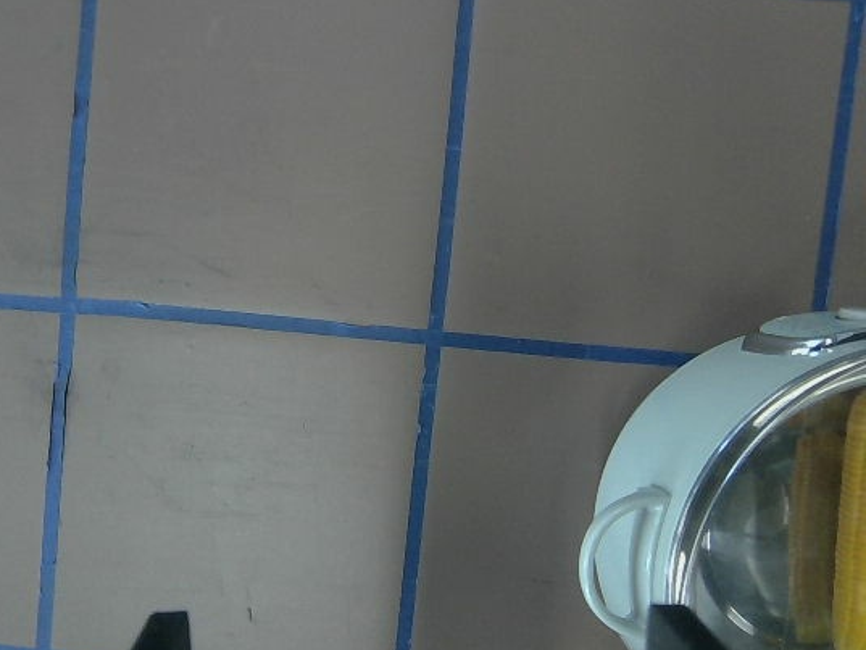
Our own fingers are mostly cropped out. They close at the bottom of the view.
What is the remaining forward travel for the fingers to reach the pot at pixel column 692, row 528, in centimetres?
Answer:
18.6 centimetres
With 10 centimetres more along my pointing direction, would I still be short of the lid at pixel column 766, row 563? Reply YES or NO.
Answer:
YES
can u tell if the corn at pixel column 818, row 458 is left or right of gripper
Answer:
right
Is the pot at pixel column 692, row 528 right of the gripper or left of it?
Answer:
right
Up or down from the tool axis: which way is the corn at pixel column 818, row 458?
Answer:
down
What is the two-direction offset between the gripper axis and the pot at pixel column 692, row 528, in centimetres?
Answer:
14.6 centimetres right and 4.3 centimetres down
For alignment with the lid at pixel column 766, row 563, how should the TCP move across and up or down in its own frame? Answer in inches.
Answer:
9.2 inches right and 3.7 inches down
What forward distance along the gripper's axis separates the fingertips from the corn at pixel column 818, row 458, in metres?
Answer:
0.275 metres
